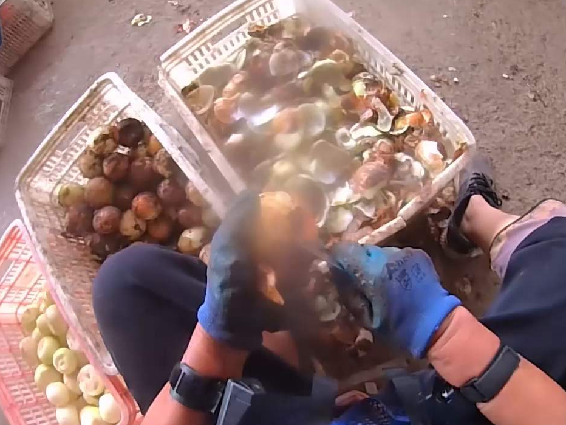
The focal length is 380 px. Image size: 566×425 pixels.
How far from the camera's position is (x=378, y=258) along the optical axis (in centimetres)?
32.5

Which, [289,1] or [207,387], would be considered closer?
[207,387]

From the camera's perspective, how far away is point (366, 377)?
0.702m

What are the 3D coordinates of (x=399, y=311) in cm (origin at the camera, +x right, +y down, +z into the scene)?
(10.3, 8.6, 30.8)

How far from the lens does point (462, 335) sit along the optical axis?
0.296 metres

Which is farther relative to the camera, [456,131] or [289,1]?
[289,1]

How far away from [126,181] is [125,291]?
486mm

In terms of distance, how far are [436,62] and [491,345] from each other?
744 millimetres

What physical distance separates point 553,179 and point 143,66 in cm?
112.1

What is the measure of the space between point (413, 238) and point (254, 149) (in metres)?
0.372

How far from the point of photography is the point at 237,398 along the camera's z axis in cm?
29.6

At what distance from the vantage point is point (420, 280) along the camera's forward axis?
1.033ft

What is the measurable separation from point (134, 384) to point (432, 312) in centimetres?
32.8

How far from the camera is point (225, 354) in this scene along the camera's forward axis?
325mm

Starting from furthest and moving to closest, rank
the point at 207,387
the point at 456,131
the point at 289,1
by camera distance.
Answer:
the point at 289,1 → the point at 456,131 → the point at 207,387

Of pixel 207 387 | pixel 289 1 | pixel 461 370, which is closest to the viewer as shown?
pixel 461 370

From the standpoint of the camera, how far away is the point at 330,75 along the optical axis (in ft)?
2.072

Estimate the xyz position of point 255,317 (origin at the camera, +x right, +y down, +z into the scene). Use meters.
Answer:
(-0.027, 0.100, 0.348)

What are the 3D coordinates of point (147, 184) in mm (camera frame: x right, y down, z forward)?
(-296, -64, 781)

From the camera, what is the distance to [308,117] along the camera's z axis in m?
0.636

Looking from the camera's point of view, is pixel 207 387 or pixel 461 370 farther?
pixel 207 387

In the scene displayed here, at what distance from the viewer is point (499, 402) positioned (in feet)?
0.855

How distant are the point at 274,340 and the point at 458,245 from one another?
0.399 meters
